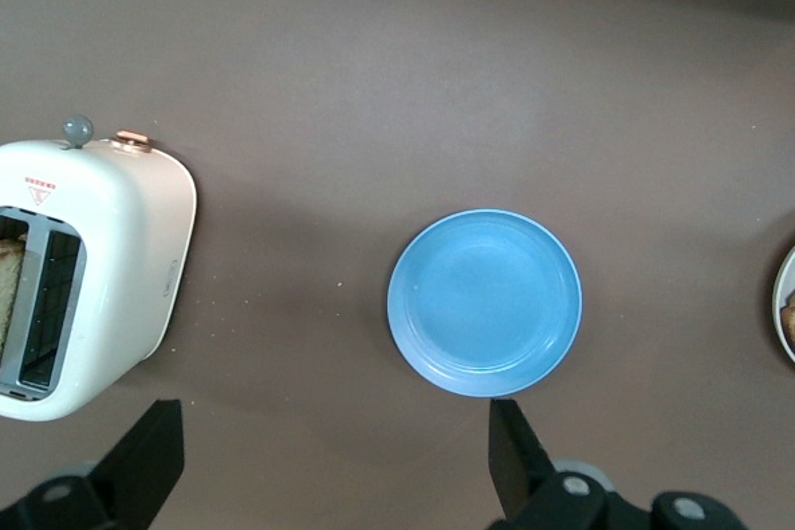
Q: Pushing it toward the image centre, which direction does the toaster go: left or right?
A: Right
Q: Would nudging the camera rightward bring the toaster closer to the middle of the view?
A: No
